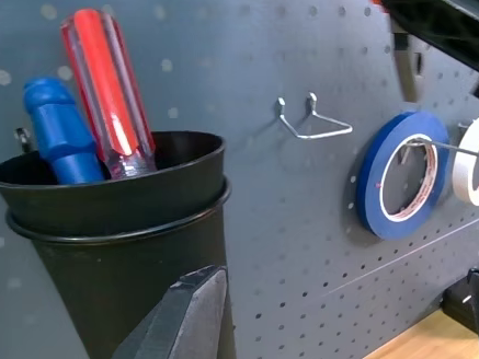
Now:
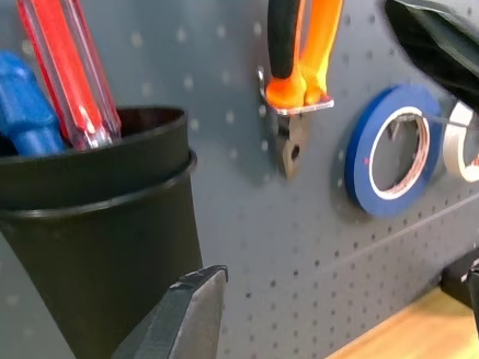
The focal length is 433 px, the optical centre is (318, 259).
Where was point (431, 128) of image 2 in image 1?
[439, 154]
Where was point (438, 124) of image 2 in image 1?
[446, 150]
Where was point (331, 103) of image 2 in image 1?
[349, 130]
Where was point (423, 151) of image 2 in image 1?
[431, 176]
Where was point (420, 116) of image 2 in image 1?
[429, 142]
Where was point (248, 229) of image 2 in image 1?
[262, 250]
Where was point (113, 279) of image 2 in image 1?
[150, 303]
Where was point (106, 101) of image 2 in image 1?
[143, 126]
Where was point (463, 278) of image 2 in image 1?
[464, 300]
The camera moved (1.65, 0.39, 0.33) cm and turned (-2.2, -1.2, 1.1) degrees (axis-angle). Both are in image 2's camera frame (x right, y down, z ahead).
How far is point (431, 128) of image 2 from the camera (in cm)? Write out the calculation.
In image 1: (439, 154)
Lens distortion: small
Without the rotation = (439, 154) rotated by (2.2, 1.2, -1.1) degrees = (448, 133)
Parallax in x = 448 − 431 = 17 px
Pixels from centre = 448 − 318 = 130 px
Depth = (focal length × move right − pixels from centre × move ahead) ÷ parallax = (433 × 1.65 − 130 × 0.33) ÷ 17 = (714.45 − 42.9) ÷ 17 = 671.55 ÷ 17 = 39.5 cm
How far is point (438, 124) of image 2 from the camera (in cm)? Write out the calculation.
In image 1: (446, 150)
Lens distortion: small
Without the rotation = (446, 150) rotated by (2.2, 1.2, -1.1) degrees = (455, 129)
Parallax in x = 455 − 438 = 17 px
Pixels from centre = 455 − 318 = 137 px
Depth = (focal length × move right − pixels from centre × move ahead) ÷ parallax = (433 × 1.65 − 137 × 0.33) ÷ 17 = (714.45 − 45.21) ÷ 17 = 669.24 ÷ 17 = 39.4 cm
